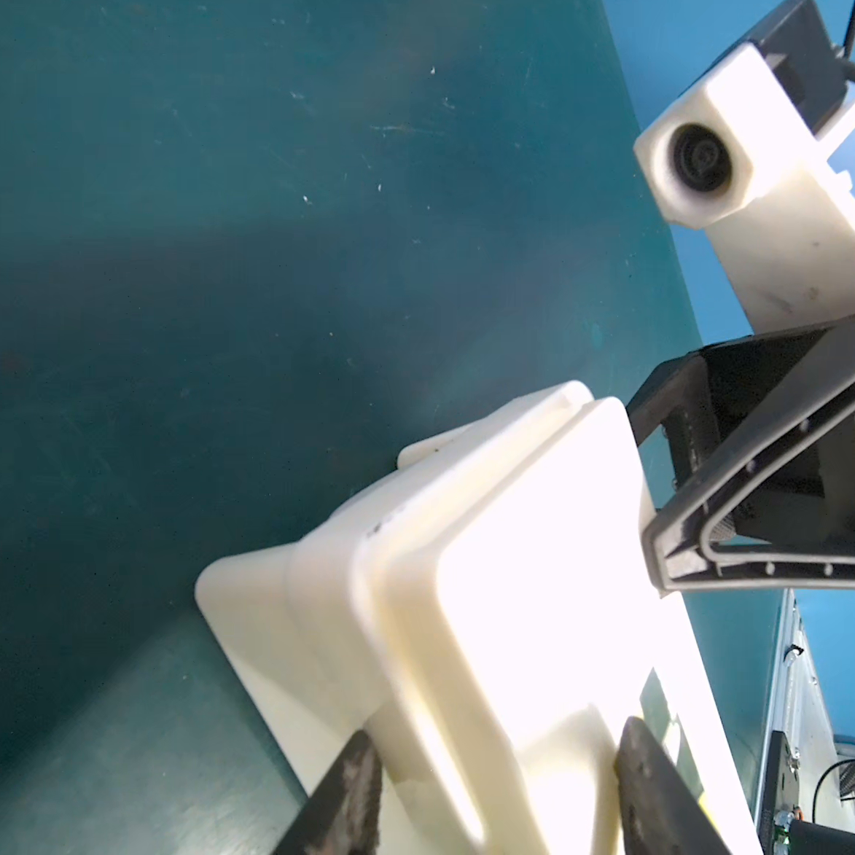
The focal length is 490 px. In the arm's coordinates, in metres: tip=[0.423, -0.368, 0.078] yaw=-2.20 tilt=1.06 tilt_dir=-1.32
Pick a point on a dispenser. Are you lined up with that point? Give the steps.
Dispenser: pixel (522, 587)
Going straight down, the gripper lands at: (496, 728)
Gap right in the picture ~ -0.009 m (measured in the arm's xy plane; from this camera angle, the point appears right of the landing spot)
Gap up in the picture ~ 0.024 m
Picture right, in the arm's axes = (cos(yaw), sin(yaw)) = (cos(-2.20), sin(-2.20)) = (-0.589, -0.808)
Picture up, in the arm's axes = (-sin(yaw), cos(yaw)) = (0.808, -0.589)
Move = gap right * picture right + gap up * picture up = -0.009 * (-0.589, -0.808) + 0.024 * (0.808, -0.589) = (0.025, -0.007) m
New position = tip + move = (0.423, -0.368) + (0.025, -0.007) = (0.448, -0.375) m
Length of the move = sqrt(0.025**2 + (-0.007)**2) = 0.026 m
Lined up (within 0.02 m)? 0.026 >= 0.02, so no
